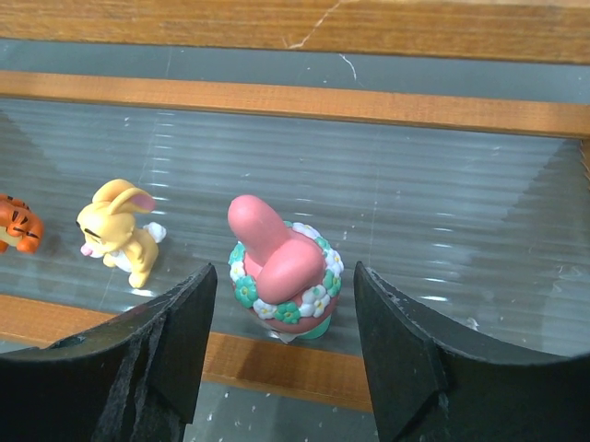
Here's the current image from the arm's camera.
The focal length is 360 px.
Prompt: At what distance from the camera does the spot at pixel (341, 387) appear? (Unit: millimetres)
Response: about 149 mm

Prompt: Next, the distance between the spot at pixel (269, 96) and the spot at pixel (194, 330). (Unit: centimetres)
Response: about 18.2 cm

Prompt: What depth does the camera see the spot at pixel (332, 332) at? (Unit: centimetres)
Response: about 18.0 cm

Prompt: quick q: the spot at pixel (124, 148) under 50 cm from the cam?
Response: yes

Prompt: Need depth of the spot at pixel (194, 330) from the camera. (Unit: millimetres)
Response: about 116 mm

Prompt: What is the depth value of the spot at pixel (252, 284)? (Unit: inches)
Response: about 5.0 in

